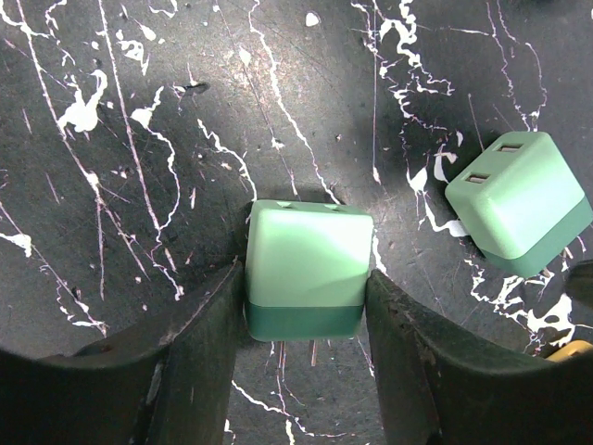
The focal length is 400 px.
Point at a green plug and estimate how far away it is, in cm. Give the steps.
Pixel: (516, 197)
Endpoints: (486, 148), (554, 256)
Apparent span = √((554 - 486)² + (256 - 148)²) = 128 px
Actual span ≈ 5.0 cm
Distance from the camera = focal length × actual span / apparent span = 400 × 5.0 / 128 = 15.6 cm
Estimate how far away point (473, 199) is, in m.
0.149
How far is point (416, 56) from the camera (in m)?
0.152
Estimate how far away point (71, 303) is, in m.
0.140
